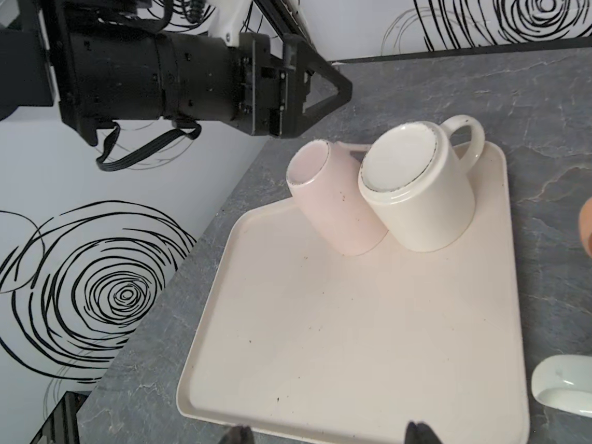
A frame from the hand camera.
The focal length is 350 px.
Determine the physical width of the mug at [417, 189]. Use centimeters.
About 9.6 cm
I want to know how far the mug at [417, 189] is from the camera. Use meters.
About 0.269 m
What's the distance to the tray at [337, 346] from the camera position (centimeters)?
About 33.8 cm
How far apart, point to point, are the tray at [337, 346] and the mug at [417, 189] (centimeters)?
About 16.1 cm
